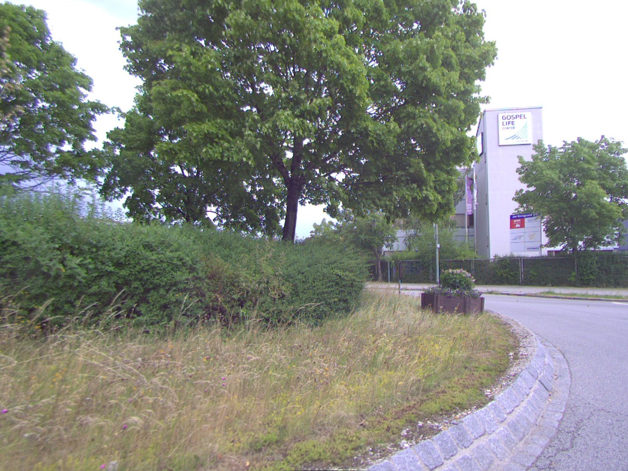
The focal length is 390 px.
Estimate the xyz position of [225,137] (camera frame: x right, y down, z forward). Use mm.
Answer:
(-1600, -1707, 7064)

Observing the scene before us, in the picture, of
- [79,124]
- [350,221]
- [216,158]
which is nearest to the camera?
[216,158]

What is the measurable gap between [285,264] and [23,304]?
348 cm

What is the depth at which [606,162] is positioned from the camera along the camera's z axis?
863 inches

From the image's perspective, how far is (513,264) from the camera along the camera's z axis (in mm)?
24078

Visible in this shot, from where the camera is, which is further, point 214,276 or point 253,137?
point 253,137

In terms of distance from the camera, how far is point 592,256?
854 inches

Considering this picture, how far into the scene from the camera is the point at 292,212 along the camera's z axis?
10089 mm

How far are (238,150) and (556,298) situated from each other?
13864 mm

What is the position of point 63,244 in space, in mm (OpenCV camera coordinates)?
(-2946, 105, 4684)

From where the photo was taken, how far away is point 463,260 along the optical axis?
26.1m

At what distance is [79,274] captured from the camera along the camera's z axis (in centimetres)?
459

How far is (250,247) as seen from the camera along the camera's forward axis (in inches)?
267

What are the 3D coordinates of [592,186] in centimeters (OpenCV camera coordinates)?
(1461, -247, 1968)

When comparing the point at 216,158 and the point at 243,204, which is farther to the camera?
the point at 243,204

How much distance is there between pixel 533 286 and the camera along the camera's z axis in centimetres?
1954

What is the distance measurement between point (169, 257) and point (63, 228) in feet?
4.04

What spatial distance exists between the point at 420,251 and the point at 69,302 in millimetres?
25681

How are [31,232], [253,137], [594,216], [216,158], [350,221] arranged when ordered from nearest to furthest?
[31,232] → [253,137] → [216,158] → [594,216] → [350,221]

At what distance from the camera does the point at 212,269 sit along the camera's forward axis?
5.66 m

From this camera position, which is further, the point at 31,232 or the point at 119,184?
the point at 119,184

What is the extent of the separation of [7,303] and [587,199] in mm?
24031

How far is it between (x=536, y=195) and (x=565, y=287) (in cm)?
684
